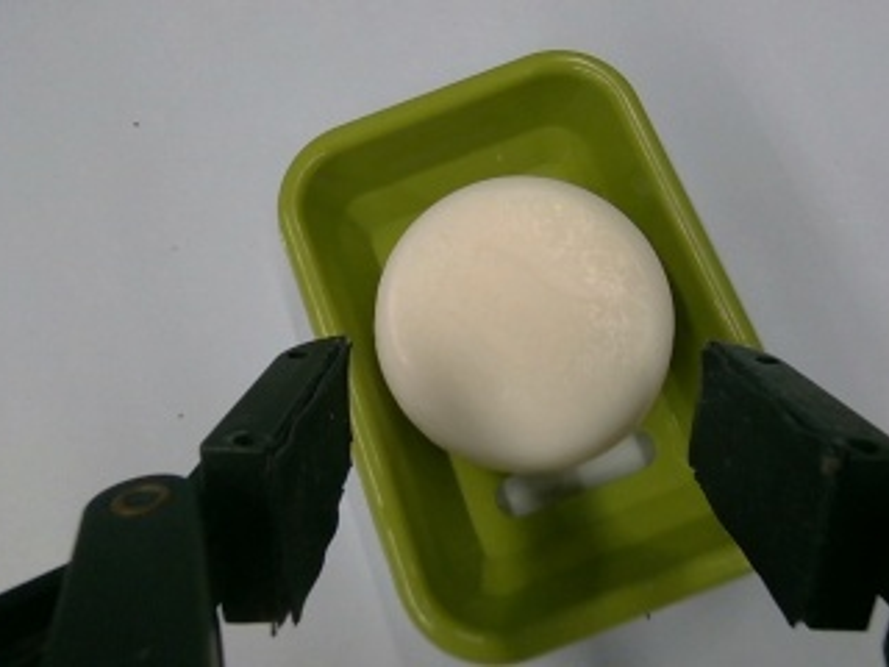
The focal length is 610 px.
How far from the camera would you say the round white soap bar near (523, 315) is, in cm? Roughly 12.3 centimeters
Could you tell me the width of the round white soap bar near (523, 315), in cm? Roughly 6.2 centimeters
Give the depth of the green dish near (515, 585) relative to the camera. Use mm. Roughly 141 millimeters
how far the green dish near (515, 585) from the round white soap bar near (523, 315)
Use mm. Roughly 65 millimeters
